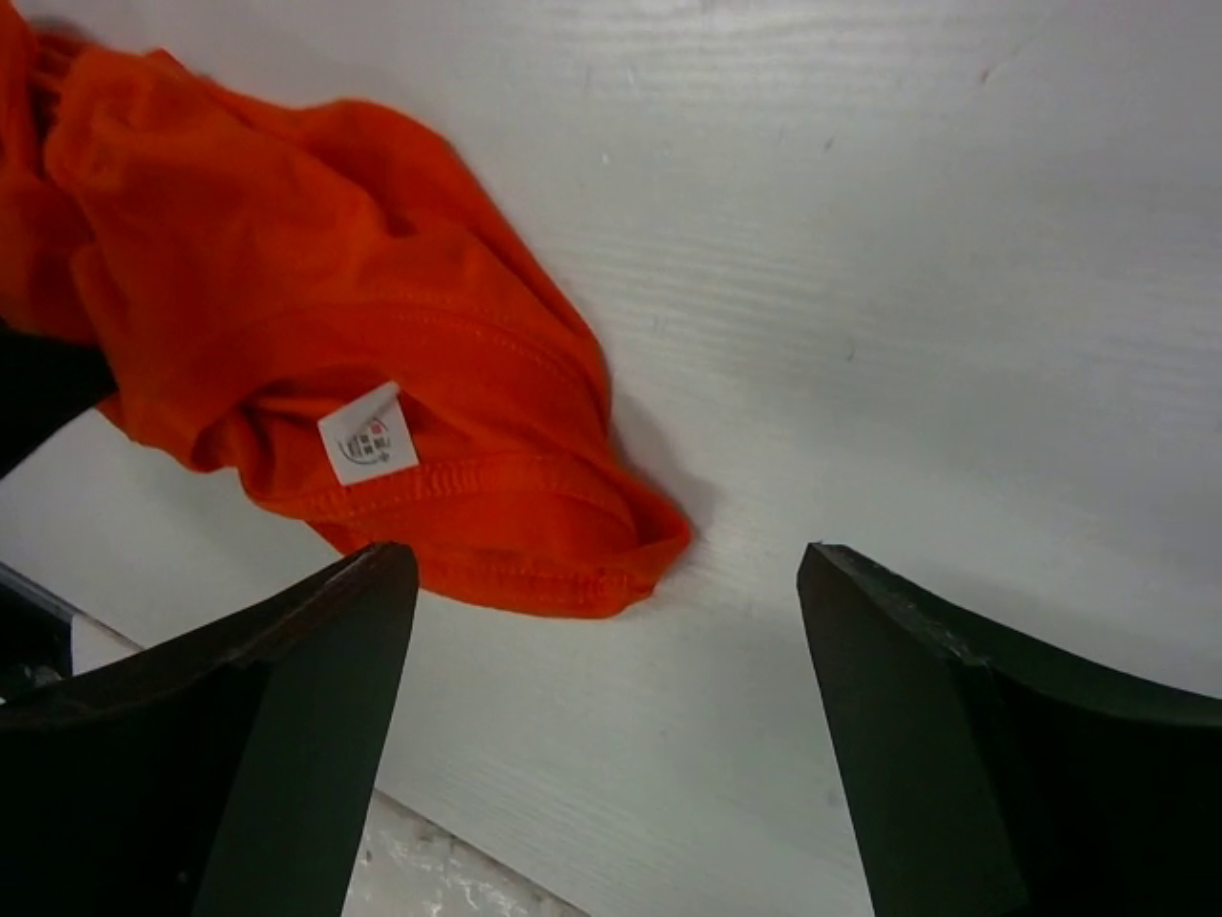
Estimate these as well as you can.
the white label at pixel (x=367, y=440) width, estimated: 2.5 cm
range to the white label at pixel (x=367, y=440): 23.4 cm
